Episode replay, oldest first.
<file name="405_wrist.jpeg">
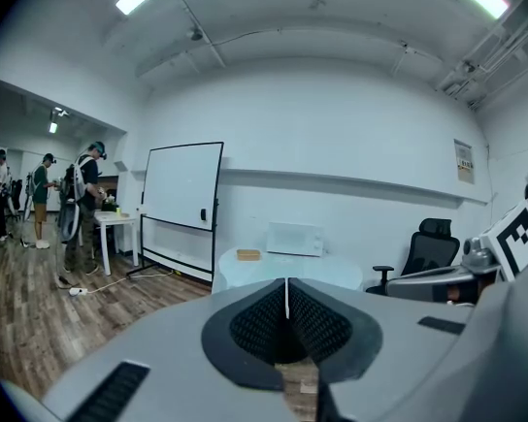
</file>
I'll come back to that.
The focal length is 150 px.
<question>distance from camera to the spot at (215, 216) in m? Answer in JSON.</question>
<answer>{"estimate_m": 1.4}</answer>
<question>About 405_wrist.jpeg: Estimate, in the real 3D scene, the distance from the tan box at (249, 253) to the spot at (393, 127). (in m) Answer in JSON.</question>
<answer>{"estimate_m": 1.8}</answer>
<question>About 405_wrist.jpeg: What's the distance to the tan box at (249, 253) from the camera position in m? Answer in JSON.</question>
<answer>{"estimate_m": 1.0}</answer>
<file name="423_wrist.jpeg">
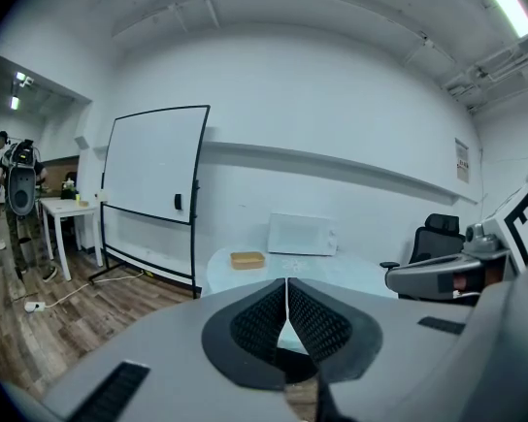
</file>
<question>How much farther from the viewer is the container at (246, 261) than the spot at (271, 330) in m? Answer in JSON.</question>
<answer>{"estimate_m": 0.6}</answer>
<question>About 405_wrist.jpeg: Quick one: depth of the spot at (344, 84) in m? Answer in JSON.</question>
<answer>{"estimate_m": 1.2}</answer>
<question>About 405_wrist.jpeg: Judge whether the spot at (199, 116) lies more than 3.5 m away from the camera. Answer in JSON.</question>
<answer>{"estimate": false}</answer>
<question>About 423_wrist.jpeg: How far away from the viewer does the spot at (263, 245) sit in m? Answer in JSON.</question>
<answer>{"estimate_m": 1.0}</answer>
